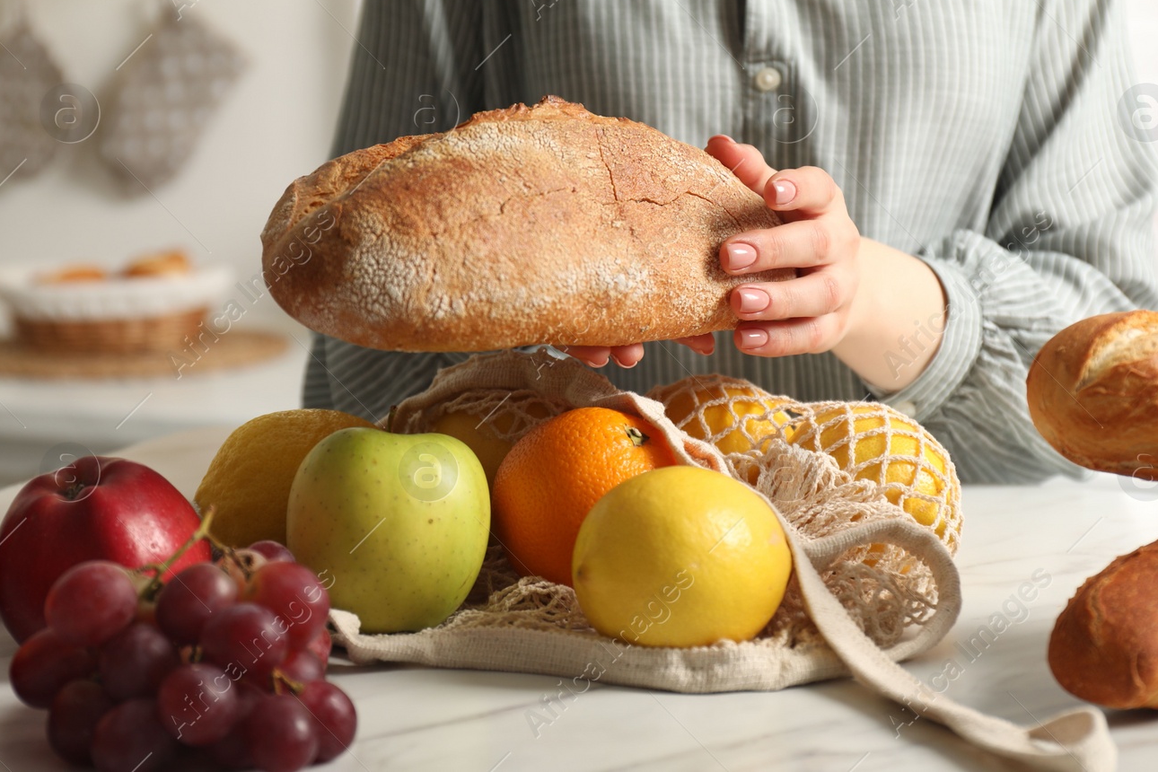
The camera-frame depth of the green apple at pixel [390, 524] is 0.70 m.
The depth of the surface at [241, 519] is 0.76 m.
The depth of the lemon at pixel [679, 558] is 0.67 m.
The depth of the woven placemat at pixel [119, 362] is 1.87 m.
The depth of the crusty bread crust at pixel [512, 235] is 0.72 m.
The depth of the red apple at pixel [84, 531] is 0.68 m.
